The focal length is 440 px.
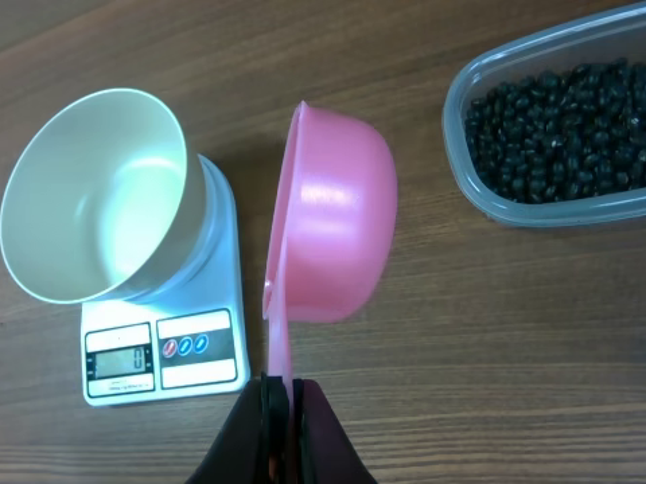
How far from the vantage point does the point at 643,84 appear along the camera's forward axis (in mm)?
273

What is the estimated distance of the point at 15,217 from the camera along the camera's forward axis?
32.1 cm

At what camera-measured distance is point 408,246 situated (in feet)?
1.10

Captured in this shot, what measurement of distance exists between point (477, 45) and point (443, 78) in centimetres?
3.9

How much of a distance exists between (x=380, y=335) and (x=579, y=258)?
0.14 m

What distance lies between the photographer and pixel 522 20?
0.36 m

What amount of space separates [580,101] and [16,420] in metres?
0.52

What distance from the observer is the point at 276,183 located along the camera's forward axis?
0.38m

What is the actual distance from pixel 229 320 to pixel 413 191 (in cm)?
17.4

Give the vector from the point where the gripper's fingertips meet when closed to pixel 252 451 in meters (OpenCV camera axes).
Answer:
(-0.001, -0.005, -0.033)

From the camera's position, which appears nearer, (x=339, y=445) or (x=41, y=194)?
(x=339, y=445)

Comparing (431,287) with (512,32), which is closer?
(431,287)

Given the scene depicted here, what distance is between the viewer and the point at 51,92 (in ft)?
1.64

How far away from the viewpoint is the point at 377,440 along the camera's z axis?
0.30 metres

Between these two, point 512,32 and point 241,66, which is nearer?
point 512,32

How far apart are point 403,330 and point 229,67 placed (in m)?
0.30

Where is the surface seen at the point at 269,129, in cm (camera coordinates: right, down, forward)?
(-5.0, -10.3, 39.8)

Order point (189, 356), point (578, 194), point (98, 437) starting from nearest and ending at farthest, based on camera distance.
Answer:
point (578, 194)
point (189, 356)
point (98, 437)

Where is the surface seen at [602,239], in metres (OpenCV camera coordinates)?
(0.183, -0.001, 0.303)

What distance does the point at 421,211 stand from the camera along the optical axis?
0.34m

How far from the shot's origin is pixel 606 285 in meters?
0.29

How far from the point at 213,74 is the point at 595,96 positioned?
330 mm

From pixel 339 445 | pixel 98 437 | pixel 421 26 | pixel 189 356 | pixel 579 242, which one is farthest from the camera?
pixel 421 26

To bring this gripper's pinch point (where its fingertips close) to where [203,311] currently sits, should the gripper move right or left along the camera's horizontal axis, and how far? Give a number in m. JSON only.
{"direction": "left", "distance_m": 0.085}

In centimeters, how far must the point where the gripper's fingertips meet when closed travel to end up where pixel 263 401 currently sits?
1.7

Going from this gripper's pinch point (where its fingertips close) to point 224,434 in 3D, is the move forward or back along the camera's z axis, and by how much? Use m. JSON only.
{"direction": "back", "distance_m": 0.029}

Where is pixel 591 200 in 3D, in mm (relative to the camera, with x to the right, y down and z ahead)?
(139, -21, 240)
